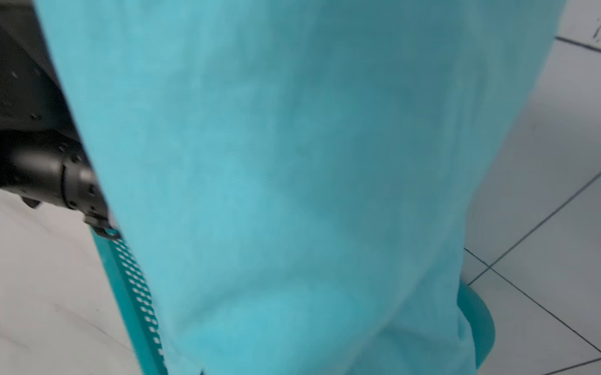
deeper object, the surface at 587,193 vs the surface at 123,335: the surface at 123,335
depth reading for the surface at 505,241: 25.4 cm
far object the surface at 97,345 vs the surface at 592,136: the surface at 97,345
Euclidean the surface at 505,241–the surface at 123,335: 39.7 cm
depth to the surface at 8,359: 29.0 cm
